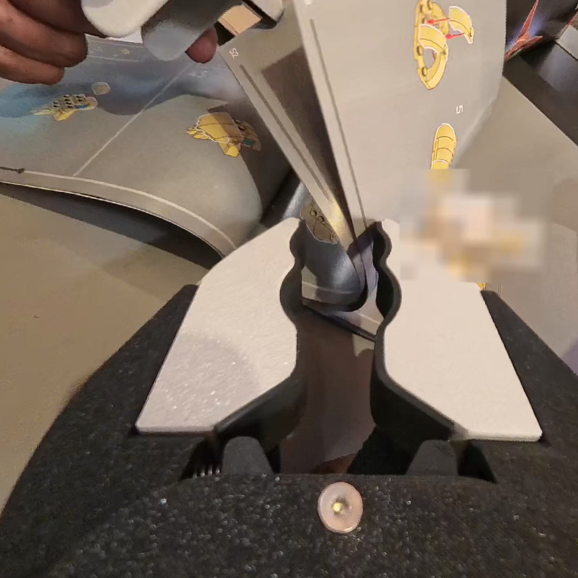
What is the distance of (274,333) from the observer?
0.08m

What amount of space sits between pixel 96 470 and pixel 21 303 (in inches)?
5.33

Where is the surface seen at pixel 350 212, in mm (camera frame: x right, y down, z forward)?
(24, -30, 135)

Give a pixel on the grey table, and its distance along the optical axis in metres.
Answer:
[17,308], 0.171 metres

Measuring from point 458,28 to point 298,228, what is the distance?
128mm

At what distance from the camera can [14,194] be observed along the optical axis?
0.19 m

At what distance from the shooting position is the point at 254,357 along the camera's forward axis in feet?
0.26

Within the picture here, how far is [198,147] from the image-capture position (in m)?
0.17

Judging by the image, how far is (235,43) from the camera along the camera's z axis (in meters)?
0.13

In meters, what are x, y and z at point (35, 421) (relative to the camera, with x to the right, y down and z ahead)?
(-0.088, 0.045, 0.155)

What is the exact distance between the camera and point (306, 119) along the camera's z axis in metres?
0.13

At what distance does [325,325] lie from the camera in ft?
0.59

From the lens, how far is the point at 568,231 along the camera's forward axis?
226mm
